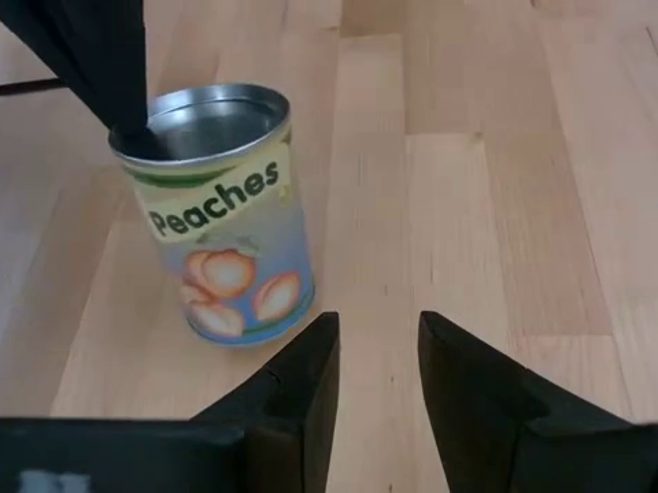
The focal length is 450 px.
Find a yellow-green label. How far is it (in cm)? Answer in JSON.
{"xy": [189, 203], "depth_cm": 15.6}
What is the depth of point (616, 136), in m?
0.259
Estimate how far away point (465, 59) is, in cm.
30.7
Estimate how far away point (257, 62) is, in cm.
33.8
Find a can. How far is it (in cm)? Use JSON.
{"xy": [209, 158], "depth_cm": 14.6}
